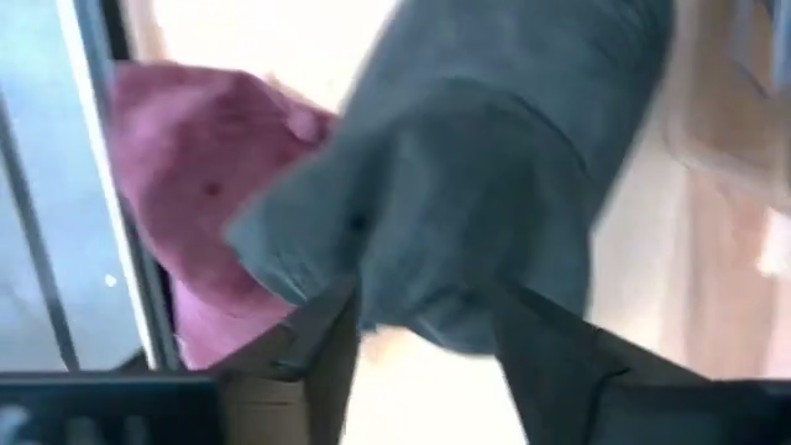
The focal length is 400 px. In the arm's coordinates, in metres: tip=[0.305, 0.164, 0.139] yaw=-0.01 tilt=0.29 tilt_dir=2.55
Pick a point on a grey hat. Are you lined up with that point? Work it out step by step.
Grey hat: pixel (496, 186)
Spot straight below the gripper: (457, 247)
Gap right in the picture: about 0.015 m
Gap up in the picture: about 0.024 m
Picture right, in the arm's axes = (cos(yaw), sin(yaw)) = (cos(-0.01), sin(-0.01)) = (1.000, -0.010)
Picture up, in the arm's axes = (-sin(yaw), cos(yaw)) = (0.010, 1.000)
Move = gap right * picture right + gap up * picture up = 0.015 * (1.000, -0.010) + 0.024 * (0.010, 1.000) = (0.015, 0.024) m
Goal = tip + move = (0.305, 0.164) + (0.015, 0.024) = (0.320, 0.188) m
Distance to move = sqrt(0.015^2 + 0.024^2) = 0.028 m
Lined up (within 0.02 m)? 0.028 >= 0.02, so no
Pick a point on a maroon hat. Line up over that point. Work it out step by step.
Maroon hat: pixel (197, 186)
Spot straight below the gripper: (457, 247)
Gap right in the picture: about -0.148 m
Gap up in the picture: about 0.020 m
Picture right, in the arm's axes = (cos(yaw), sin(yaw)) = (cos(-0.01), sin(-0.01)) = (1.000, -0.010)
Picture up, in the arm's axes = (-sin(yaw), cos(yaw)) = (0.010, 1.000)
Move = gap right * picture right + gap up * picture up = -0.148 * (1.000, -0.010) + 0.020 * (0.010, 1.000) = (-0.148, 0.021) m
Goal = tip + move = (0.305, 0.164) + (-0.148, 0.021) = (0.157, 0.185) m
Distance to move = sqrt((-0.148)^2 + 0.021^2) = 0.149 m
Lined up to begin with (within 0.02 m)? 0.149 >= 0.02, so no
